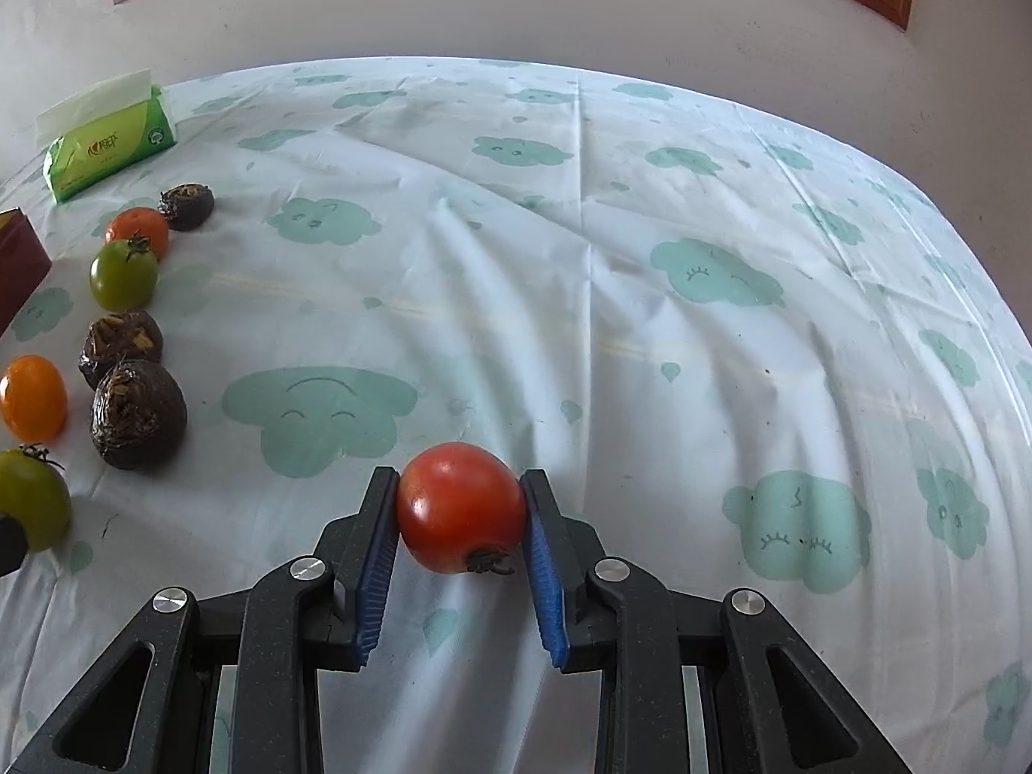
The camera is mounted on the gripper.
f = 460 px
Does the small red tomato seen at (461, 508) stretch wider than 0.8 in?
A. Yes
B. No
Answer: A
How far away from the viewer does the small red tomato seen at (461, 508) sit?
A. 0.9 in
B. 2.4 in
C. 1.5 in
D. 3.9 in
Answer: D
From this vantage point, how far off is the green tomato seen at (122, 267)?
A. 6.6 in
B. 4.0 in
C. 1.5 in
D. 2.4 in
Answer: A
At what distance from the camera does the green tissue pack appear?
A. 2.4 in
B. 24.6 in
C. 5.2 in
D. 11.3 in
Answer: D
